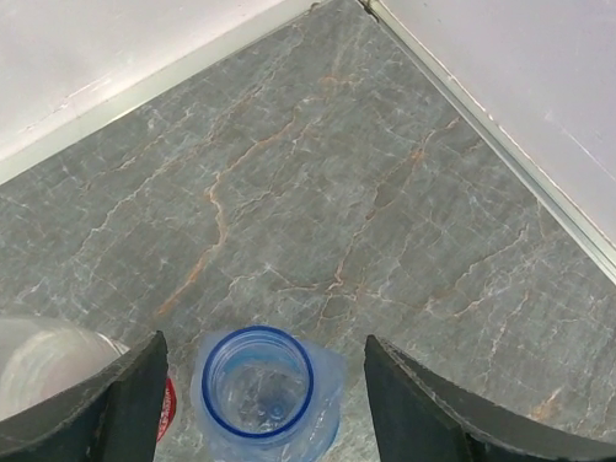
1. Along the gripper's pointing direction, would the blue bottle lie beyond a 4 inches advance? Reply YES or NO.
NO.
